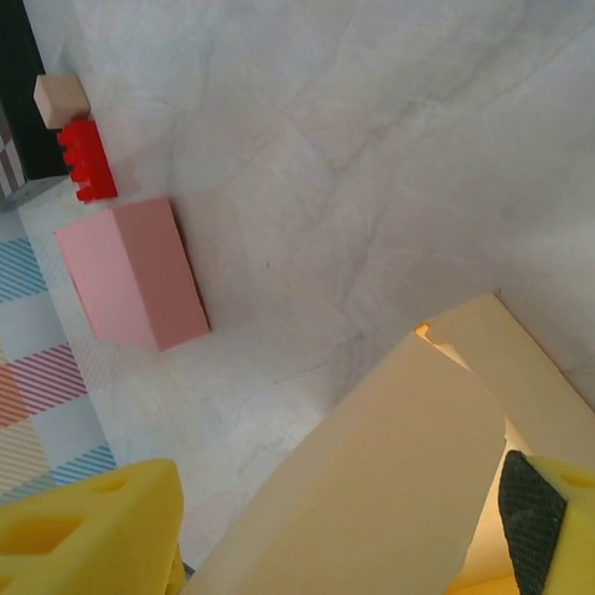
A crop window starts centred on the image; to move it farther from the beige cube at (61, 97), should it slide right or left?
Options: left | right
-> right
If I rotate the picture 270 degrees clockwise, is the gripper above or below the beige cube at (61, 97)?
Options: below | above
-> above
